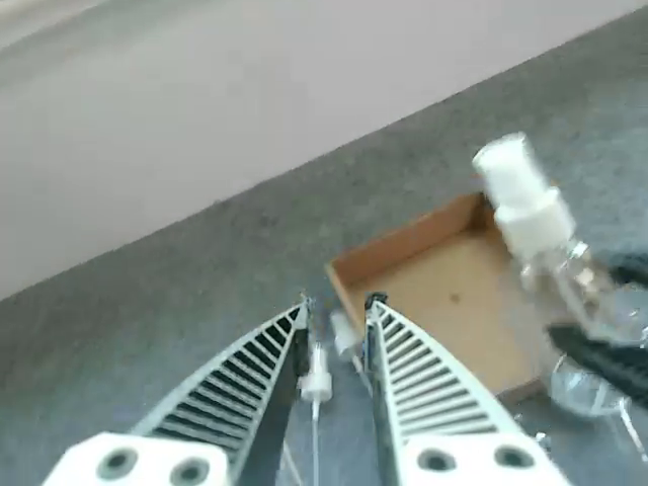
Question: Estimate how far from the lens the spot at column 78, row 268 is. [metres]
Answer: 0.53 metres

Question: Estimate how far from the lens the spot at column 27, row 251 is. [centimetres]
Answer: 50 centimetres

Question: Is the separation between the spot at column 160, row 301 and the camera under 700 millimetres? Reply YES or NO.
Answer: YES

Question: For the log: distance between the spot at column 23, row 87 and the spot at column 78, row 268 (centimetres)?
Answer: 22 centimetres

